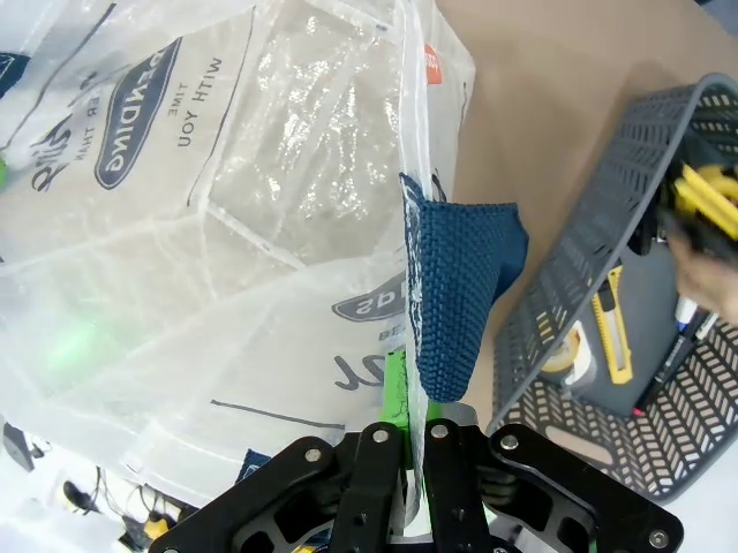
1. How much distance separates the camera from the point at x=611, y=334?
34.7 cm
2. What's the range from the camera to the point at x=552, y=304?
28.1 cm
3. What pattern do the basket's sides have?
Rows of small slotted holes.
4. distance camera the point at x=522, y=63
28.7 cm
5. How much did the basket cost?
Can't tell from the photo.
6. depth from camera for the point at x=617, y=128
28.8 cm
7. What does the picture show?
A black gripper holds the edge of a translucent printed bag with a blue woven strap, beside a grey basket of tools and pens that a hand is reaching into.
